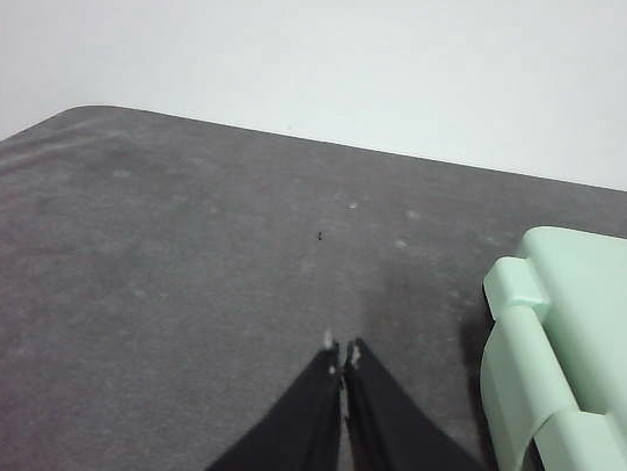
### How much distance separates the camera from the surface at x=12, y=250? Give it in centimetres. Number only.
39.9

### Depth of the surface at x=22, y=123 from the viewer? Give it in centimetres. Number only.
75.4

### Given the surface at x=268, y=443 and the surface at x=597, y=282, return the one farther from the camera.
surface at x=597, y=282

### Camera distance of the surface at x=124, y=370? Give it in centimetres. Number only.
30.7

